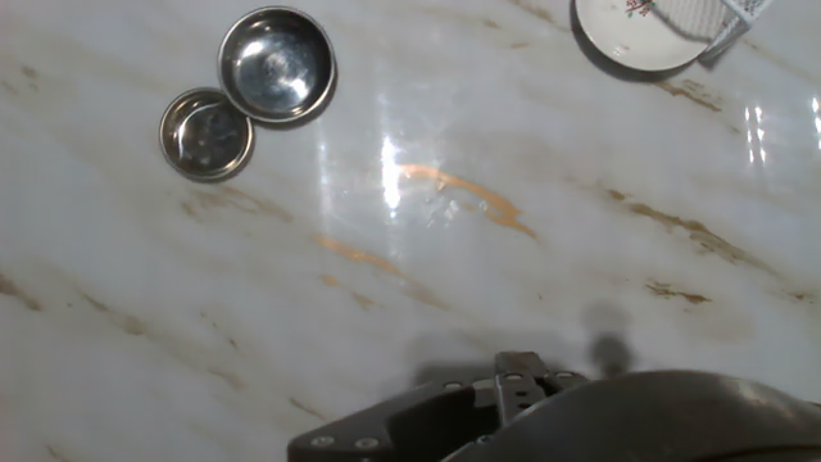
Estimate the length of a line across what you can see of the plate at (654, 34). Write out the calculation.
Actual span ≈ 9.1 cm
Edge pixels: (586, 35), (716, 35)
Span in pixels = 716 - 586 = 130 px
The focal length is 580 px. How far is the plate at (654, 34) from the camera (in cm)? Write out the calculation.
Depth = focal length · actual span / span in pixels = 580 · 9.1 / 130 = 40.6 cm
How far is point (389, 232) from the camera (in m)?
0.400
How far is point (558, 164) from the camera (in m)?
0.405
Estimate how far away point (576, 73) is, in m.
0.409
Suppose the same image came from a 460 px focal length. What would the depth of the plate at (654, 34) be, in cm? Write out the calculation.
Depth = focal length · actual span / span in pixels = 460 · 9.1 / 130 = 32.2 cm
